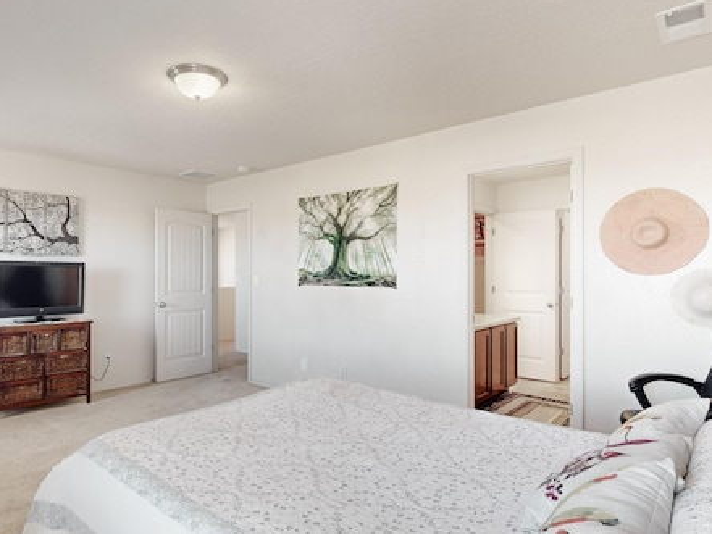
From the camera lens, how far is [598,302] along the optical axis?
289cm

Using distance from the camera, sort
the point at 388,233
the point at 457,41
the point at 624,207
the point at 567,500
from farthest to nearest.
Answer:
1. the point at 388,233
2. the point at 624,207
3. the point at 457,41
4. the point at 567,500

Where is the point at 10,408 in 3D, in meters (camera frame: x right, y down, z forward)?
(-3.10, 1.29, 4.30)

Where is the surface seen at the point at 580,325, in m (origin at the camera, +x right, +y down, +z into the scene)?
(1.52, 0.39, 2.95)

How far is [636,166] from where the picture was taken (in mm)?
2741

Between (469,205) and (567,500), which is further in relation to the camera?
(469,205)

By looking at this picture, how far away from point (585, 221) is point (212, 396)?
13.0 feet

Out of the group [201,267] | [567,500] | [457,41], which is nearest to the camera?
[567,500]

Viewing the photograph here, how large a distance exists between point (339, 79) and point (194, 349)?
13.9ft

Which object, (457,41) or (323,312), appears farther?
(323,312)

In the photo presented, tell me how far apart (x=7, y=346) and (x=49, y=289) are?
678mm

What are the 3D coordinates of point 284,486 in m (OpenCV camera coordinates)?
(-0.22, 0.69, 1.43)

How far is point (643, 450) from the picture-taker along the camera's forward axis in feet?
3.63

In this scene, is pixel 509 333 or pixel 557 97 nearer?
pixel 557 97

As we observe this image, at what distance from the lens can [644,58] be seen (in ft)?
7.97

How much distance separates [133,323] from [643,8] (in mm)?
5503

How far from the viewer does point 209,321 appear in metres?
6.03

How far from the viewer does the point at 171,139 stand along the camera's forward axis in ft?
13.4

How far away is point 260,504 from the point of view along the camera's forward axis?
4.29ft

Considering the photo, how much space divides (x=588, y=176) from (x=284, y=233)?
3.17 metres

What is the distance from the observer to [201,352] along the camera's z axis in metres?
5.92

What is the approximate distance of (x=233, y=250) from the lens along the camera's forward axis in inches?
333

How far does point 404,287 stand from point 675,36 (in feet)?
8.40
